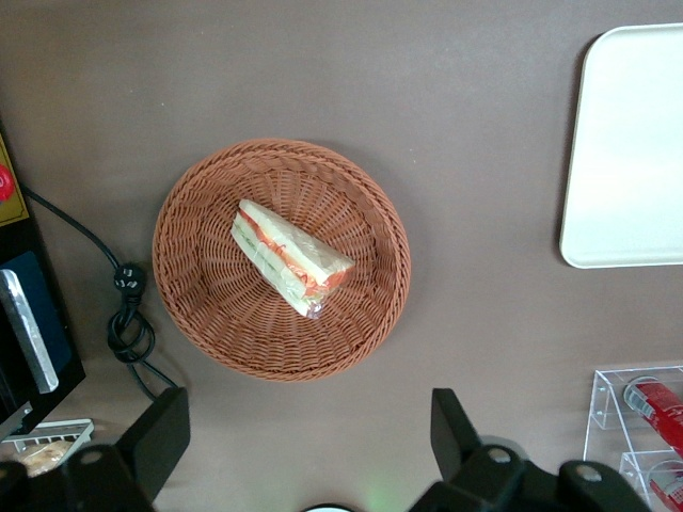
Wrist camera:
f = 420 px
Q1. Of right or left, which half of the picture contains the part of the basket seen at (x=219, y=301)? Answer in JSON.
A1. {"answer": "left"}

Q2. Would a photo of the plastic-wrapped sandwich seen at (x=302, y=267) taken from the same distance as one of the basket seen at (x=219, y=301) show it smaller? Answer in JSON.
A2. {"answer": "yes"}

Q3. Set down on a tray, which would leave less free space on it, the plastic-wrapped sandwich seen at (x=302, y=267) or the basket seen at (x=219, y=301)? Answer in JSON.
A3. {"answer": "the basket"}

